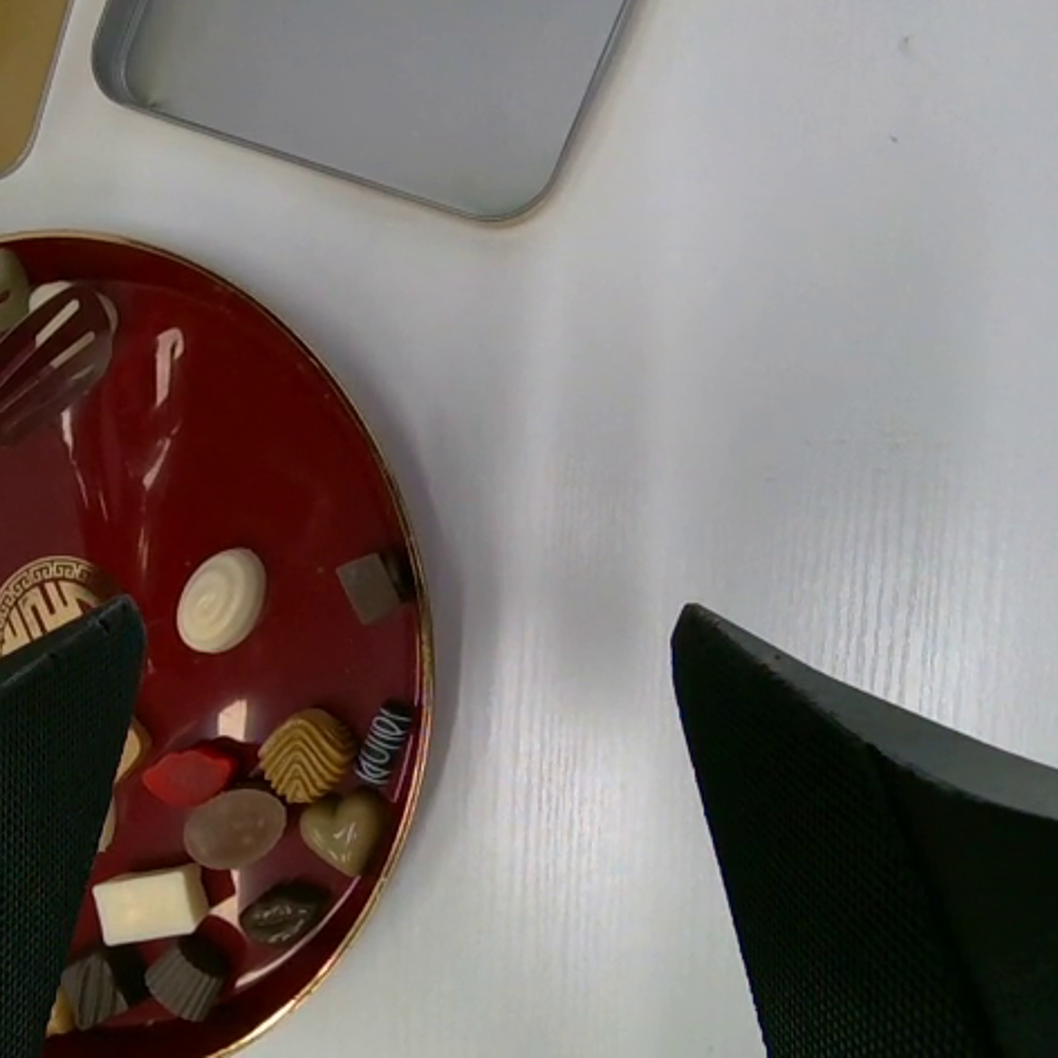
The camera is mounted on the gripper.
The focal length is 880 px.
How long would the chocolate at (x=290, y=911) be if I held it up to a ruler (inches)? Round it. 1 inch
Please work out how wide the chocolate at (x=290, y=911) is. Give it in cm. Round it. 2 centimetres
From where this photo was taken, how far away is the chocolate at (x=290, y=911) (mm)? 291 millimetres
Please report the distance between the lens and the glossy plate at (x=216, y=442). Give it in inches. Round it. 12 inches
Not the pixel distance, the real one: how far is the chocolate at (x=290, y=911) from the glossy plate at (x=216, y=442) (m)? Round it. 0.16 metres
